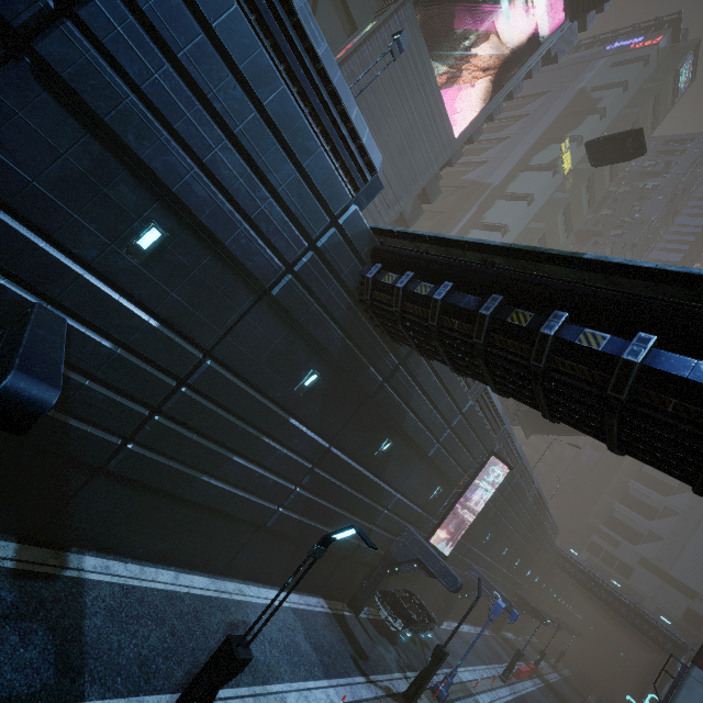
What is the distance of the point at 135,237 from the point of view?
24.7ft

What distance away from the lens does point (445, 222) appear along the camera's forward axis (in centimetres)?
5381

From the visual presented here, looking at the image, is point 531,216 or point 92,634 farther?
point 531,216

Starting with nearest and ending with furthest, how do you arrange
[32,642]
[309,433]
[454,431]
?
[32,642]
[309,433]
[454,431]

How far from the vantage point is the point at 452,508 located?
20.1 meters

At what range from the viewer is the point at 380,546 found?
17.8m

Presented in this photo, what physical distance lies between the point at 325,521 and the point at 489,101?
31581mm

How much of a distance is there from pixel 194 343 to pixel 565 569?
52.6 meters

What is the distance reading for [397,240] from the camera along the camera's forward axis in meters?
10.5

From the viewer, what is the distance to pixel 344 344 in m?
11.7

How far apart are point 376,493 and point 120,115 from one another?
1532 cm

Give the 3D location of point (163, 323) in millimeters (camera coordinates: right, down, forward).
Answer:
(-4639, -690, 8656)

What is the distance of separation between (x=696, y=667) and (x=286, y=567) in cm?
2149

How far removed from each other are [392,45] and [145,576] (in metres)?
18.7

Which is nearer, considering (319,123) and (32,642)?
(32,642)

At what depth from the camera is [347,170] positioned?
1020 centimetres

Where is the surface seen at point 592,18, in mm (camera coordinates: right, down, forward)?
(23236, -32128, 33875)

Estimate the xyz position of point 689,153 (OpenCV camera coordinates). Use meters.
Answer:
(60.63, -35.59, 63.09)

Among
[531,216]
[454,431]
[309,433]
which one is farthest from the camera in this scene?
[531,216]

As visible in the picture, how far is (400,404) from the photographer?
576 inches

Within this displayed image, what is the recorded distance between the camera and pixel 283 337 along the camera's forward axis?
34.6 feet

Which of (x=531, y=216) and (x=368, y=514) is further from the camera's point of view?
(x=531, y=216)

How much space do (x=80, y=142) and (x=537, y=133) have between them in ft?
218
